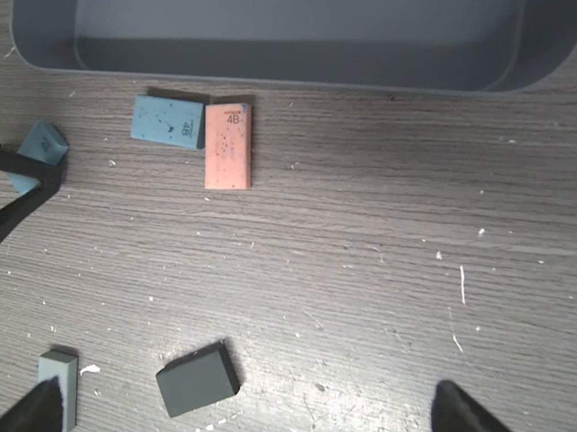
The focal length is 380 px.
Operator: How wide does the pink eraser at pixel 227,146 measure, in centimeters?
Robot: 2.6 centimeters
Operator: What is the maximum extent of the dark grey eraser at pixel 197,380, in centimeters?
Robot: 4.6 centimeters
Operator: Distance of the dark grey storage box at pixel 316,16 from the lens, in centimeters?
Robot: 20.0 centimeters
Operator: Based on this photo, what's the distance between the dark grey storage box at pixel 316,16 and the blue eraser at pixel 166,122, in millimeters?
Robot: 98 millimeters
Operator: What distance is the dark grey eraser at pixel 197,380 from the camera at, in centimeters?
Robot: 21.2 centimeters
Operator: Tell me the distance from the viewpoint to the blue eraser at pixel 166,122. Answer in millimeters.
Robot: 217 millimeters
